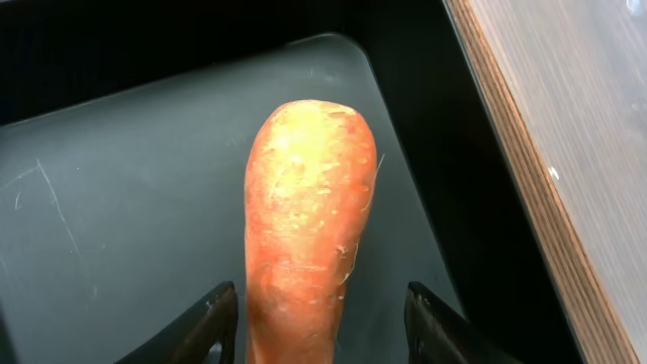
[request] distance from camera to the orange carrot near 307,222 (inches)? Answer in JSON.
[reply] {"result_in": 3}
[request] distance from camera to the black tray near 121,202 (inches)? Answer in JSON.
[reply] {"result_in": 5}
[request] distance from camera to the surface at 67,215 (inches)? Answer in JSON.
[reply] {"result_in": 4}
[request] distance from camera to the surface at 130,128 (inches)? Answer in JSON.
[reply] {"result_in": 5}
[request] distance from camera to the surface at 43,134 (inches)? Answer in JSON.
[reply] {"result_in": 5}
